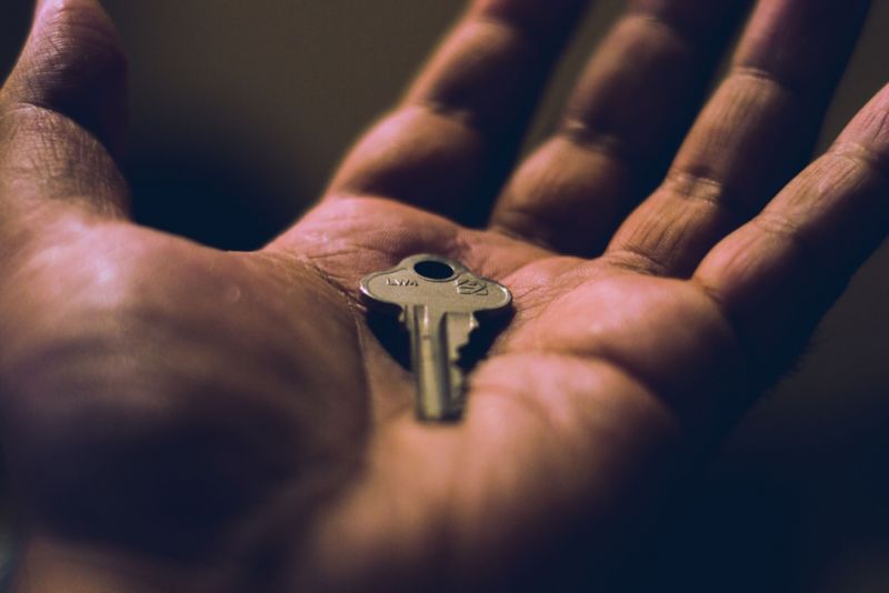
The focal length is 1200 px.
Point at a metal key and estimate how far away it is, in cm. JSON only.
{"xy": [437, 323], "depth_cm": 19.6}
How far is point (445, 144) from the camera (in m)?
0.244
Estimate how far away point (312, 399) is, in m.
0.176
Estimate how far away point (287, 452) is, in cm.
16.9
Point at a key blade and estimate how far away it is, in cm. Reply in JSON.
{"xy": [430, 363], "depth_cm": 18.6}
